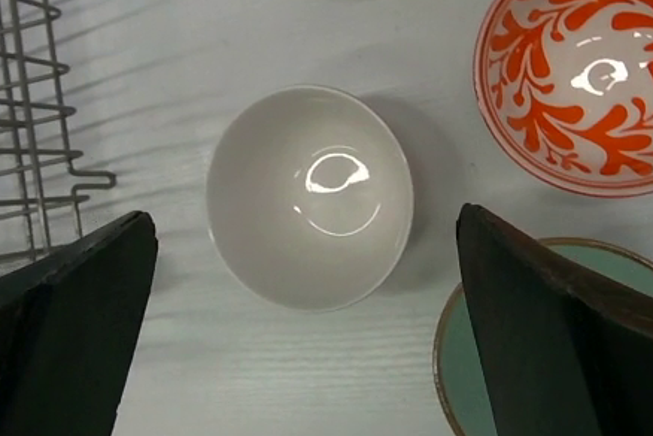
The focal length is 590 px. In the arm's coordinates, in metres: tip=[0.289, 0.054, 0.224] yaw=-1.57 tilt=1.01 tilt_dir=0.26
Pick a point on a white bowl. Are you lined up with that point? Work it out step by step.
White bowl: pixel (309, 176)
Going straight down, the gripper lands at: (453, 204)
Error right in the image ≈ -0.087 m
Error up in the image ≈ 0.017 m
Image right, in the arm's axes = (cos(yaw), sin(yaw)) = (cos(-1.57), sin(-1.57)) = (0.001, -1.000)
Image up, in the arm's axes = (-sin(yaw), cos(yaw)) = (1.000, 0.001)
Move = error right · image right + error up · image up = -0.087 · (0.001, -1.000) + 0.017 · (1.000, 0.001) = (0.017, 0.087) m
Goal = tip + move = (0.289, 0.054) + (0.017, 0.087) = (0.306, 0.141) m
Distance to move = √(0.017² + 0.087²) = 0.089 m
Lined up (within 0.02 m)? 0.089 ≥ 0.02, so no
